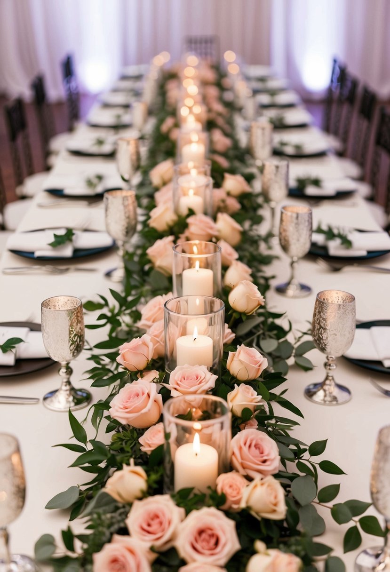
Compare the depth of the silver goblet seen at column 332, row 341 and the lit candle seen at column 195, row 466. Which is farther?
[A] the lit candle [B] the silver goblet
B
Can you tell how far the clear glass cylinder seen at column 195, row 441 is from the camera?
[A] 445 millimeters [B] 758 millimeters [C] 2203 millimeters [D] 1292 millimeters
D
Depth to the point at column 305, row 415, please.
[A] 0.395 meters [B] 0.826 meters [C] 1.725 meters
C
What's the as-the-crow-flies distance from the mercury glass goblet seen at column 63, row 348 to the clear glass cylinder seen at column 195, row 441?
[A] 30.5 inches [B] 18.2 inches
B
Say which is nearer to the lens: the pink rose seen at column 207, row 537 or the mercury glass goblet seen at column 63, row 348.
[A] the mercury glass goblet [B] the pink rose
B
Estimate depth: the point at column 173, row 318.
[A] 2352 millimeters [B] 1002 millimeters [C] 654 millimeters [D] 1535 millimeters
D
